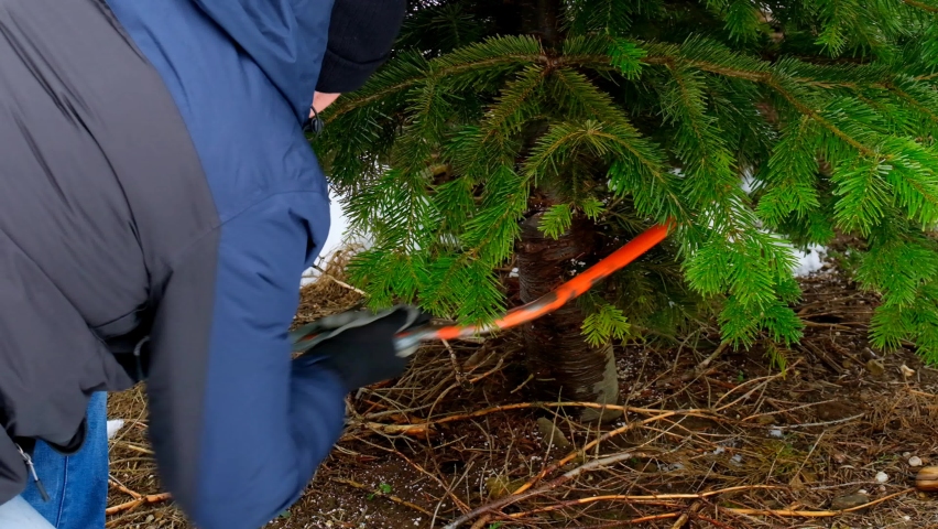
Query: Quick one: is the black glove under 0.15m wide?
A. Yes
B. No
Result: A. Yes
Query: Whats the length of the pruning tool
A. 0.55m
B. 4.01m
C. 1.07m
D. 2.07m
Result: A. 0.55m
